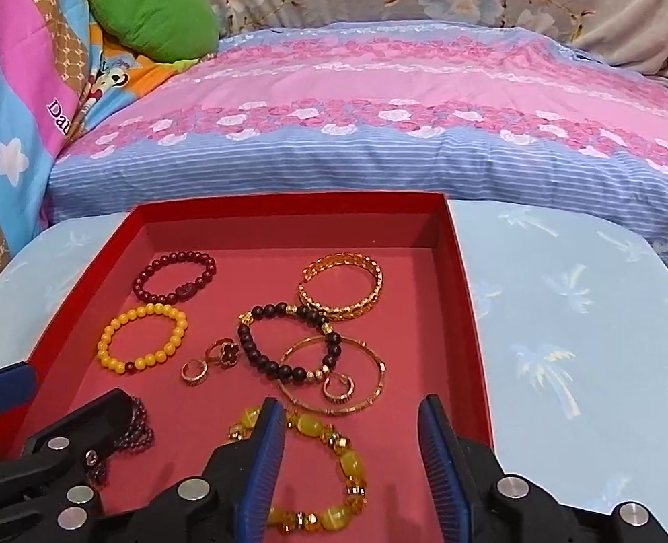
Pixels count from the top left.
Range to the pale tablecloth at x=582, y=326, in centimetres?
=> 24 centimetres
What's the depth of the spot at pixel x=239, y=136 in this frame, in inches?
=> 17 inches
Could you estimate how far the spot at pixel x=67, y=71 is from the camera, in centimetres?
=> 50 centimetres
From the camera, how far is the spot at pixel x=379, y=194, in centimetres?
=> 28 centimetres
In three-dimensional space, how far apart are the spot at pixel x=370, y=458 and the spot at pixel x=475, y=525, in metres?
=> 0.13 metres
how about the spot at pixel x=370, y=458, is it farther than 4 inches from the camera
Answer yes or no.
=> yes
